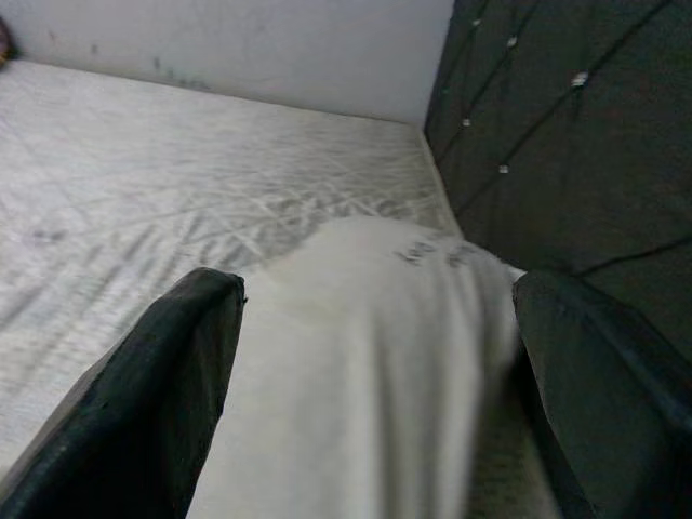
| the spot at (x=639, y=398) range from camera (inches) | 2.5 |
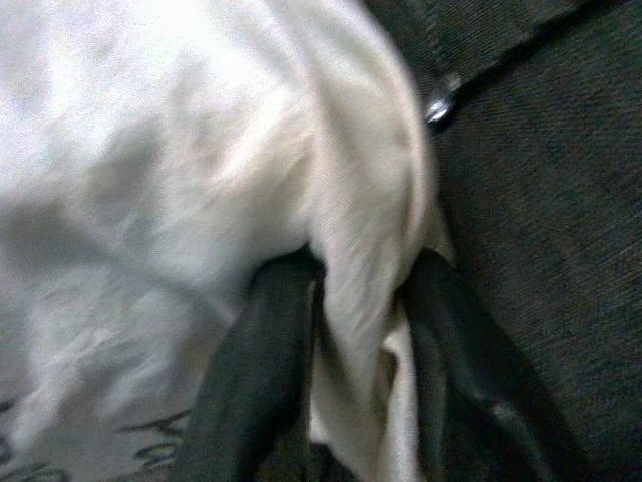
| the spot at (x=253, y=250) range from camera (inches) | 2.9 |
